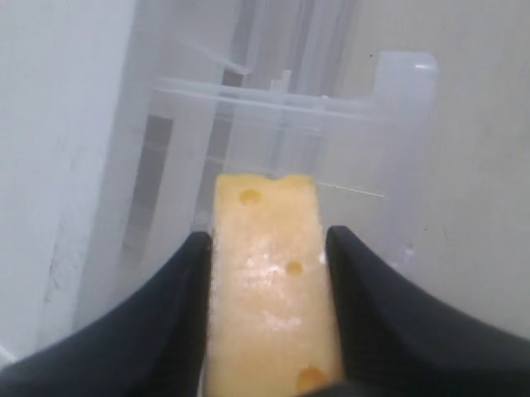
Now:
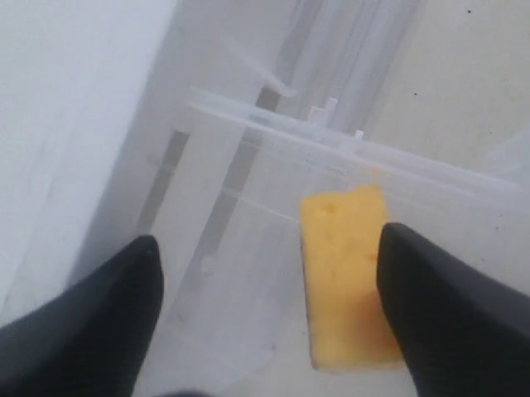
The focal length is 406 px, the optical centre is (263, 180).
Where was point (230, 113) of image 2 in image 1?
[198, 94]
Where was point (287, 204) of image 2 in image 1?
[270, 166]
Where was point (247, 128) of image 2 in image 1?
[215, 105]
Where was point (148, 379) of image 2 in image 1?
hidden
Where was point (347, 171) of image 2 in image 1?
[321, 131]
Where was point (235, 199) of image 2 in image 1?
[220, 165]
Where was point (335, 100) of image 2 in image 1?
[289, 71]
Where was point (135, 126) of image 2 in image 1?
[124, 110]
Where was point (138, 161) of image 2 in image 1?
[131, 136]
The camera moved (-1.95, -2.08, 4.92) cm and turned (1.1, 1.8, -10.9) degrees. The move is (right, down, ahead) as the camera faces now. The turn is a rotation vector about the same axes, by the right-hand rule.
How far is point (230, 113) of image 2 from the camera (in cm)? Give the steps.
Same point in image 1: (198, 94)
Lens distortion: small
With the camera's turn undone = (198, 94) rotated by (-1.1, -1.8, 10.9) degrees = (202, 90)
Disparity in x = 202 - 230 = -28 px
Pixels from centre = 202 - 263 = -61 px
Depth = (focal length × move right - pixels from centre × move ahead) / disparity = (406 × (-1.95) - (-61) × 4.92) / (-28) = (-791.7 - (-300.12)) / (-28) = -491.58 / (-28) = 17.6 cm
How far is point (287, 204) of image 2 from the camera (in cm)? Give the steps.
Same point in image 1: (270, 166)
Lens distortion: small
With the camera's turn undone = (270, 166) rotated by (-1.1, -1.8, 10.9) degrees = (259, 174)
Disparity in y = 174 - 204 = -30 px
Pixels from centre = 174 - 180 = -6 px
Depth = (focal length × move down - pixels from centre × move ahead) / disparity = (406 × (-2.08) - (-6) × 4.92) / (-30) = (-844.48 - (-29.52)) / (-30) = -814.96 / (-30) = 27.2 cm
